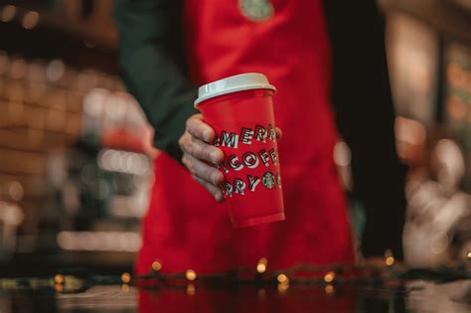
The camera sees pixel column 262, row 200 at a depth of 115 cm.
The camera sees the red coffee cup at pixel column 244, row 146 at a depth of 114 cm.
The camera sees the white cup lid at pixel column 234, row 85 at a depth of 113 cm.
